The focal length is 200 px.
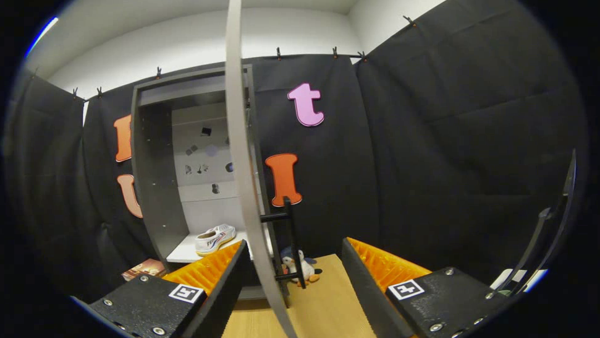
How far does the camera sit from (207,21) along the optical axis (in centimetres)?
98.6

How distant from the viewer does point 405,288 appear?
0.223 feet

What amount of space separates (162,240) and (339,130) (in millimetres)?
971

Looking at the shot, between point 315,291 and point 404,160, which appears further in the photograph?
point 404,160

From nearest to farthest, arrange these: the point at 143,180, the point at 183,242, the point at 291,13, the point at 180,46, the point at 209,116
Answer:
the point at 143,180, the point at 183,242, the point at 209,116, the point at 180,46, the point at 291,13

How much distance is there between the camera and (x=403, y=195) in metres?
0.92

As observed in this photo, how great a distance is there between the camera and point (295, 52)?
3.676 ft

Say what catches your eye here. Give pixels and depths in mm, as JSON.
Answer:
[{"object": "pale wood floor", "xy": [322, 304], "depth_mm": 534}, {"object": "small toy penguin", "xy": [308, 270], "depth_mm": 679}, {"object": "cabinet", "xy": [152, 188], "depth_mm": 495}]

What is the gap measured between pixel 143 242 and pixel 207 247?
73.3cm

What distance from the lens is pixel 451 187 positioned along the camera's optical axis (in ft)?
2.20

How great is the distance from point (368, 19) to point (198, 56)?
1.32 m

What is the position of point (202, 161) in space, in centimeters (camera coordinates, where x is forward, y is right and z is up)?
(73.7, -38.6, 2.8)

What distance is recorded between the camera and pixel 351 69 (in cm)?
104.4

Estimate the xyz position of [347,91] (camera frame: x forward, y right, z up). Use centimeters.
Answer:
(103.6, 26.9, 49.5)

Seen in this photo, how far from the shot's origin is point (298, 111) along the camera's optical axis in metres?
1.00

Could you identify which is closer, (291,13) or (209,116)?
(209,116)

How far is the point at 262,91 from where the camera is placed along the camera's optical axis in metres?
0.97

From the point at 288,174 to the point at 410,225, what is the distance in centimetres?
68.7
